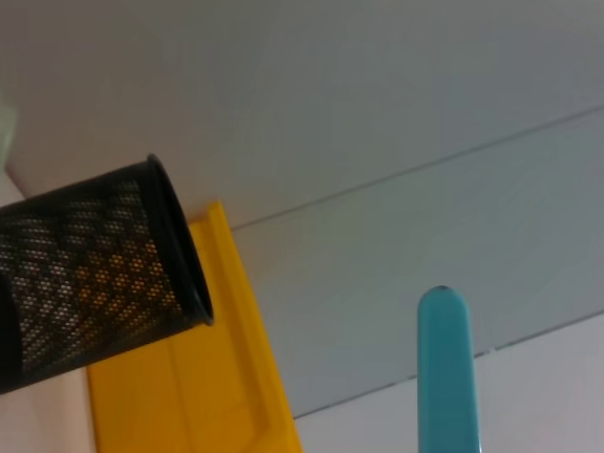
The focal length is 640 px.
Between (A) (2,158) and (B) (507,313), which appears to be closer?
(A) (2,158)

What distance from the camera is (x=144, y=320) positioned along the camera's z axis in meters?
0.27

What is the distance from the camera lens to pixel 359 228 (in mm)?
572

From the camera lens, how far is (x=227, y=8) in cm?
37.4

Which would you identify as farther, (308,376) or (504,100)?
(308,376)

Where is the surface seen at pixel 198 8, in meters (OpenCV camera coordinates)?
(-0.059, -0.125, 0.368)

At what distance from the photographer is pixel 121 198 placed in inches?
10.36

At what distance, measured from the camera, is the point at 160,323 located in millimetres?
272

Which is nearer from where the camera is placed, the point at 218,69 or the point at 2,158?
the point at 2,158

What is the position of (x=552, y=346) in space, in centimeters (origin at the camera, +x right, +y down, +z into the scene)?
(32.8, 15.8, 85.1)

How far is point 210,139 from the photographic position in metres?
0.44

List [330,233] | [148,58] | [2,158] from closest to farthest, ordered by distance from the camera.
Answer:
1. [2,158]
2. [148,58]
3. [330,233]

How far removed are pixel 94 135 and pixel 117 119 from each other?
20 mm

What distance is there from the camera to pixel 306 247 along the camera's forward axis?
0.57 m

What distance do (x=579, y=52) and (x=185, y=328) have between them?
1.225ft

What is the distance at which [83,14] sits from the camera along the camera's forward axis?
350 mm

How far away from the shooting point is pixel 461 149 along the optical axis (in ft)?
1.74

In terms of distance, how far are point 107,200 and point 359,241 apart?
351 mm

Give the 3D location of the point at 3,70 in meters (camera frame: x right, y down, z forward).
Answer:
(-0.169, -0.088, 0.362)

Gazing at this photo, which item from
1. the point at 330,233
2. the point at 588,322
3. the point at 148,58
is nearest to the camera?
the point at 148,58

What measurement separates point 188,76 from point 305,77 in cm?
7.9

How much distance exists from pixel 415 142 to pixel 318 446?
1.548ft

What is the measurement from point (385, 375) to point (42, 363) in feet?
2.00
